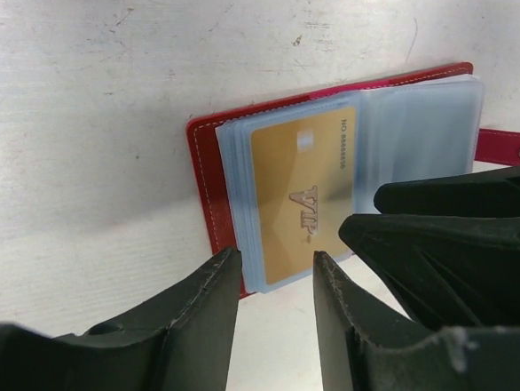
Query: Is the thin card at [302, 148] positioned to the left or right of the gripper in this frame? Tell me briefly.
Result: Right, no doubt.
